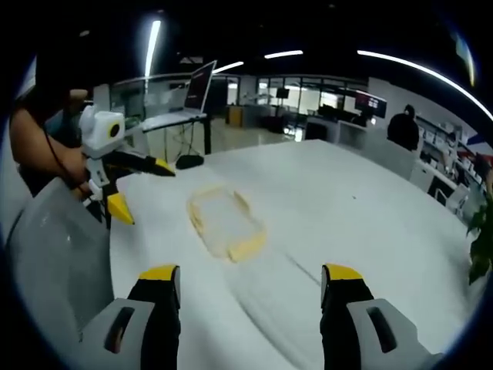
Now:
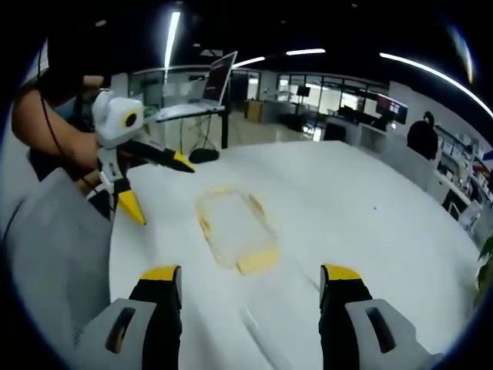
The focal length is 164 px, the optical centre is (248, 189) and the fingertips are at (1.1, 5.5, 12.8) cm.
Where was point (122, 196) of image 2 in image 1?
[111, 199]
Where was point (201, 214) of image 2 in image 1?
[192, 213]
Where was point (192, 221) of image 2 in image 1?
[184, 220]
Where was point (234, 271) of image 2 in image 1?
[226, 260]
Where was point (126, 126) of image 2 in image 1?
[111, 137]
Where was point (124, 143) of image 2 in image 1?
[109, 154]
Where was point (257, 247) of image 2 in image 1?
[246, 238]
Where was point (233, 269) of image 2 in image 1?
[226, 258]
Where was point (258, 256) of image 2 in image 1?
[248, 246]
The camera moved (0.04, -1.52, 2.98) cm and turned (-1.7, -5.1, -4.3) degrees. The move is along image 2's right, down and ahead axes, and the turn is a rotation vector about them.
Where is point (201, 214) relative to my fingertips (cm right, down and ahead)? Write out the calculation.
Same point in image 1: (192, 213)
Lens distortion: small
Corrected for the turn = (192, 213) rotated by (1.7, 5.1, 4.3) degrees = (207, 204)
Disparity in y = 204 − 214 = -10 px
Pixels from centre = 204 − 189 = 15 px
Depth = (focal length × move down − pixels from centre × move ahead) ÷ disparity = (164 × (-1.52) − 15 × 2.98) ÷ (-10) = (-249.28 − 44.7) ÷ (-10) = -293.98 ÷ (-10) = 29.4 cm
Right of the camera ≈ -8.8 cm
Down from the camera ≈ 4.7 cm
From the fingertips = (right, down, depth) − fingertips = (-8.8, 4.7, 29.4) − (1.1, 5.5, 12.8) = (-9.9, -0.8, 16.6) cm
Between the fingers? no
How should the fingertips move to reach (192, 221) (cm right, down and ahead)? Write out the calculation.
Same point in image 1: (184, 220)
Lens distortion: small
Corrected for the turn = (184, 220) rotated by (1.7, 5.1, 4.3) degrees = (199, 210)
Disparity in y = 210 − 221 = -11 px
Pixels from centre = 210 − 189 = 21 px
Depth = (focal length × move down − pixels from centre × move ahead) ÷ disparity = (164 × (-1.52) − 21 × 2.98) ÷ (-11) = (-249.28 − 62.58) ÷ (-11) = -311.86 ÷ (-11) = 28.4 cm
Right of the camera ≈ -10.2 cm
Down from the camera ≈ 5.9 cm
From the fingertips = (right, down, depth) − fingertips = (-10.2, 5.9, 28.4) − (1.1, 5.5, 12.8) = (-11.3, 0.4, 15.6) cm
Between the fingers? no
